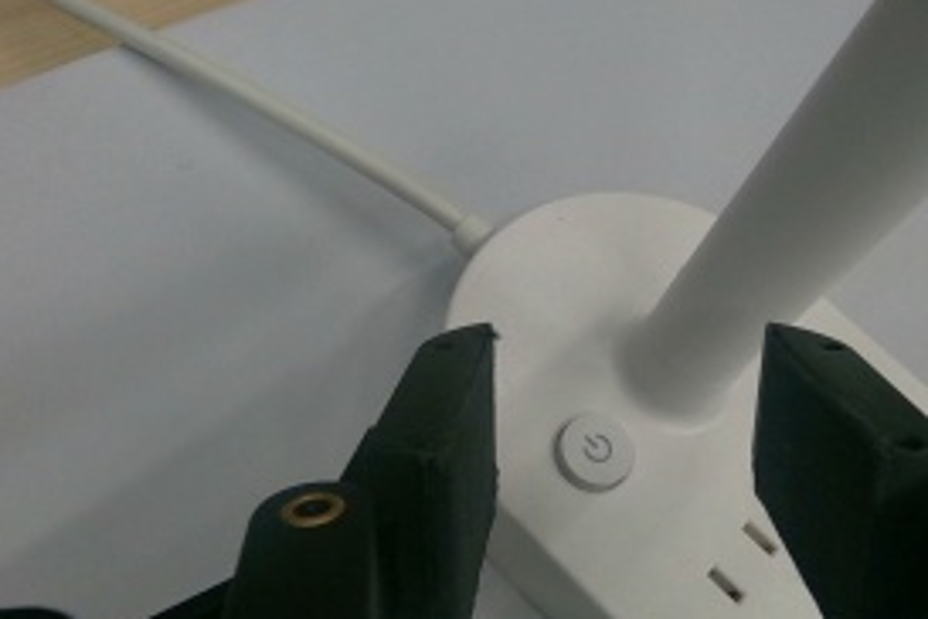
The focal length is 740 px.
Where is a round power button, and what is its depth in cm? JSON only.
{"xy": [593, 443], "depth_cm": 14.9}
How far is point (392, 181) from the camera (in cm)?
18.9
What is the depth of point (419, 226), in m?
0.202
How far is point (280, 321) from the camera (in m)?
0.179
